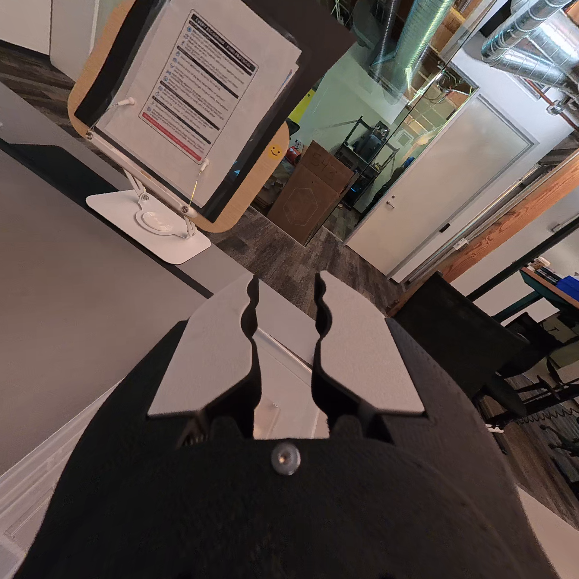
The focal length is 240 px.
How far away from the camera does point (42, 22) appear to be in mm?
2227

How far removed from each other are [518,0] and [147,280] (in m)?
3.568

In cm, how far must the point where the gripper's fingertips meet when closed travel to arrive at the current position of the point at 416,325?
77.7

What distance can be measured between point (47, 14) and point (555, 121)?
5.339 m

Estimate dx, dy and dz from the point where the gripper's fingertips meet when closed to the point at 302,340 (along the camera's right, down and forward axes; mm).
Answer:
(34, 131, 447)

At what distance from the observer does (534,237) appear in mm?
3630

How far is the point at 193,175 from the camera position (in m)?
0.422

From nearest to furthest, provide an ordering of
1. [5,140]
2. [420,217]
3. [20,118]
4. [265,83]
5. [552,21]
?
[265,83]
[5,140]
[20,118]
[552,21]
[420,217]

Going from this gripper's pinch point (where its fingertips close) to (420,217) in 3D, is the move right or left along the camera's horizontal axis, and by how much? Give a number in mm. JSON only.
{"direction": "right", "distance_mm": 1984}

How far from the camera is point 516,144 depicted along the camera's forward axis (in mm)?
3031

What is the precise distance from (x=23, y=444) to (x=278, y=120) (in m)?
0.519

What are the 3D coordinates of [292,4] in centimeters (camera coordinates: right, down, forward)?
(0.5, -48.4, 41.2)

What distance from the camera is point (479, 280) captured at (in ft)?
13.031

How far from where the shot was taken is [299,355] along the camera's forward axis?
21.68 inches

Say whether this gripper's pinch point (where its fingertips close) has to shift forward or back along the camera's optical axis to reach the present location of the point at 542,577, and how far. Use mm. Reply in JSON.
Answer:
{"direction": "back", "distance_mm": 106}

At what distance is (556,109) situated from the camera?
2655 millimetres

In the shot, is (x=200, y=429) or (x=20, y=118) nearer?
(x=200, y=429)

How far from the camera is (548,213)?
11.259 feet

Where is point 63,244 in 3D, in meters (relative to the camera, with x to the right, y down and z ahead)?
(-0.372, -0.074, 0.400)

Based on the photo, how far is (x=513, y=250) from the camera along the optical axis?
3.703 meters

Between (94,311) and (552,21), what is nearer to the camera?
(94,311)

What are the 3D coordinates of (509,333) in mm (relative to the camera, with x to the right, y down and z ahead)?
(729, 147, 806)

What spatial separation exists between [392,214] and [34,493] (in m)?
4.177

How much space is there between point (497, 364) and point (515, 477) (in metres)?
2.285

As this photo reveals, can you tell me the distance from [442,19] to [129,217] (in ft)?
16.007

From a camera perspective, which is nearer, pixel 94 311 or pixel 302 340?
pixel 94 311

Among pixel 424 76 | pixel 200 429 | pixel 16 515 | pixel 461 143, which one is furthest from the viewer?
pixel 424 76
